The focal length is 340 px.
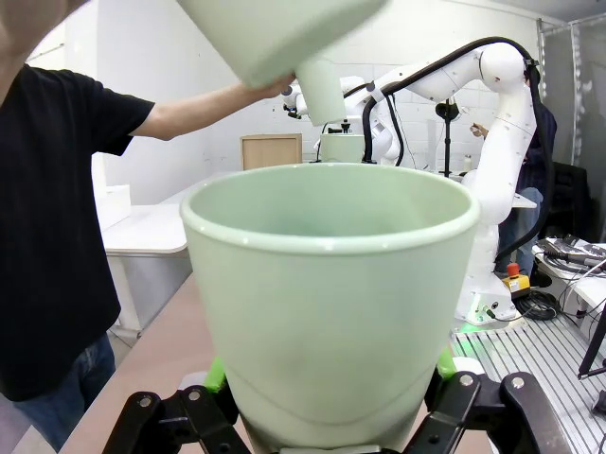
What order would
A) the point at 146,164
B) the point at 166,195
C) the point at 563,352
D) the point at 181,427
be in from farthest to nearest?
the point at 166,195, the point at 146,164, the point at 563,352, the point at 181,427

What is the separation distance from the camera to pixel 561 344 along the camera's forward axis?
0.70 meters

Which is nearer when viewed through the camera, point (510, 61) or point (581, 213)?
point (510, 61)

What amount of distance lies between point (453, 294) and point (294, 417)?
1.98 inches

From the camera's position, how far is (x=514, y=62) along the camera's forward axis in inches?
23.01

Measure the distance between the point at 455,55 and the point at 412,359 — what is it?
0.81 metres

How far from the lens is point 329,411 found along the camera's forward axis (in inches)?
3.06

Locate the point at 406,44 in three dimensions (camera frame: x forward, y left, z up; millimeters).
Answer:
(3172, -1077, 2020)

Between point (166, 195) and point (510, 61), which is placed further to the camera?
point (166, 195)

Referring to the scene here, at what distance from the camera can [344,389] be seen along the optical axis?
0.242 feet

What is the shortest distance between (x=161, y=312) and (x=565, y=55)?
13.293 feet

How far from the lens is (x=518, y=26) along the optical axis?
2.85 m

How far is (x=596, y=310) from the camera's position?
69.8 cm

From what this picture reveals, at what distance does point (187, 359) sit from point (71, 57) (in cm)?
191.0

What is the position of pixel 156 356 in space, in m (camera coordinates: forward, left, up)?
(0.573, 0.278, -0.228)

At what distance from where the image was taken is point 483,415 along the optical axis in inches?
3.33

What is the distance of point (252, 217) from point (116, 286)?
2234 millimetres

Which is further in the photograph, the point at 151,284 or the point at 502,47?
the point at 151,284

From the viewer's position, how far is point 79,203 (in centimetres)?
56.2

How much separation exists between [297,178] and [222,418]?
8.2 cm

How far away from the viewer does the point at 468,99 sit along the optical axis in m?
3.27

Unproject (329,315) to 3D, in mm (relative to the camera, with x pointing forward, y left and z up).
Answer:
(63, -5, -15)

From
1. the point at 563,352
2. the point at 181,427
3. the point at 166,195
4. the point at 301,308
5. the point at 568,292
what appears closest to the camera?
the point at 301,308
